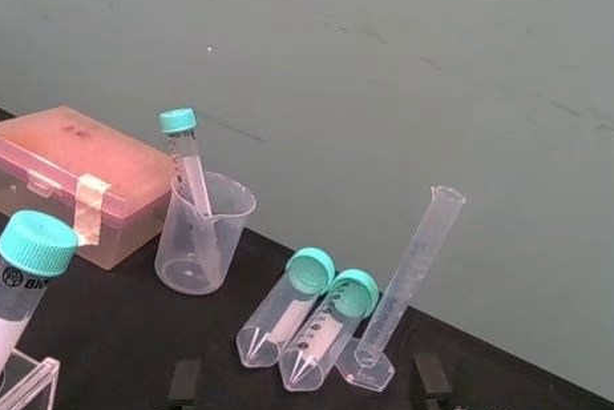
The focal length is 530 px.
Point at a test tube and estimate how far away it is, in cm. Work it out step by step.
Pixel: (281, 314)
Endpoints: (266, 296), (302, 321)
Size in pixels = √((302 − 266)² + (321 − 296)²) = 44 px
Physical size ≈ 2.9 cm
Depth = focal length × physical size ÷ size in pixels = 530 × 2.9 ÷ 44 = 34.9 cm
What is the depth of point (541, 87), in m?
0.555
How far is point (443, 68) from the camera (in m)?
0.584
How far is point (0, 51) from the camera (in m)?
0.793
